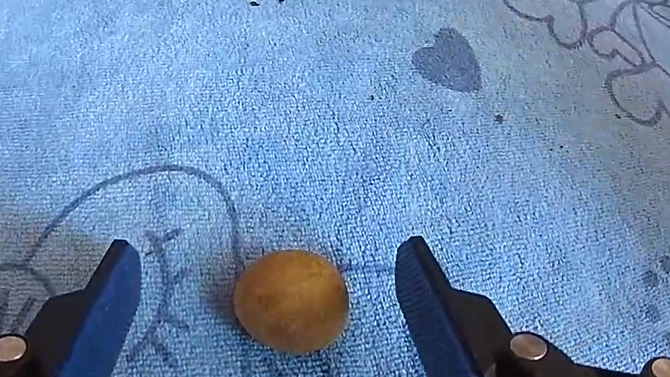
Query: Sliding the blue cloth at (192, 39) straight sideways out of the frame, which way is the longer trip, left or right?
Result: right
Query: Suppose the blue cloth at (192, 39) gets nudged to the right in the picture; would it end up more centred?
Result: yes
